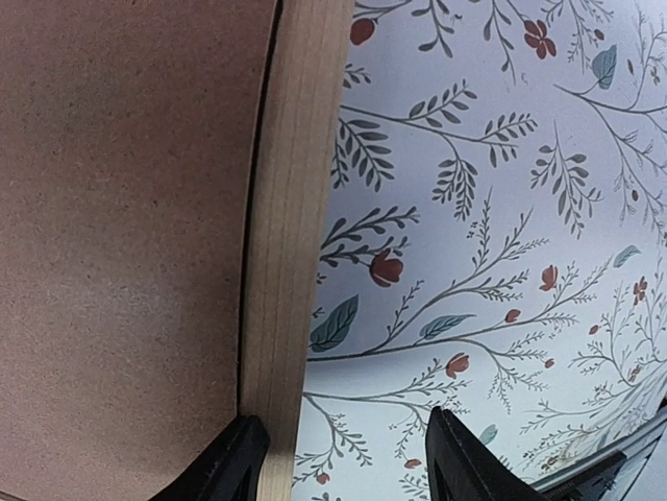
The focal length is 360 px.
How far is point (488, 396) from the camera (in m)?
0.146
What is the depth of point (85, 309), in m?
0.077
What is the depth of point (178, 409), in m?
0.089
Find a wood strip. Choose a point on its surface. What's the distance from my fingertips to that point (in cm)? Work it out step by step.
Where the fingertips would meet: pixel (339, 430), depth: about 9.3 cm
Wood strip: pixel (290, 187), depth: about 8.1 cm
Ahead = object depth - fingertip depth = 8.1 - 9.3 = -1.2 cm
Right of the fingertips: about -1.2 cm
Down from the fingertips: about -6.7 cm
Distance = sqrt(ahead^2 + right^2 + down^2) = sqrt((-1.2)^2 + (-1.2)^2 + (-6.7)^2) = 6.9 cm
